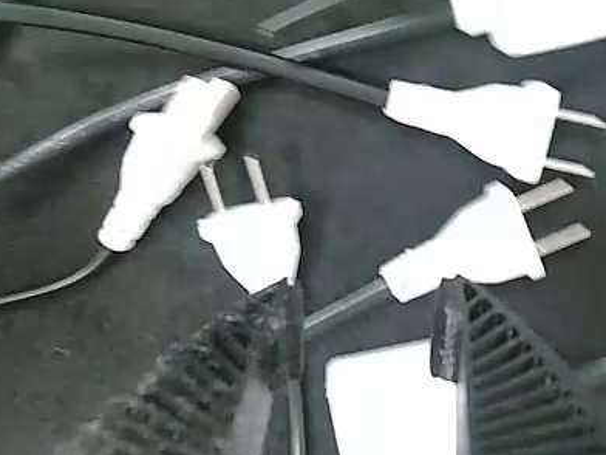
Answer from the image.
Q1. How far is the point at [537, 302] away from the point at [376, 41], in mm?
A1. 84 mm

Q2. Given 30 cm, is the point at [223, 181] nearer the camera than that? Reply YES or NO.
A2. YES

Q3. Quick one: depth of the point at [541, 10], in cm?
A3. 16.3 cm

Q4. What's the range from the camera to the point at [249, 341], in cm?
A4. 11.3 cm

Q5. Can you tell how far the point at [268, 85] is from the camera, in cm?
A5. 18.5 cm

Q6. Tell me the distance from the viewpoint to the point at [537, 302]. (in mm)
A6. 192 mm

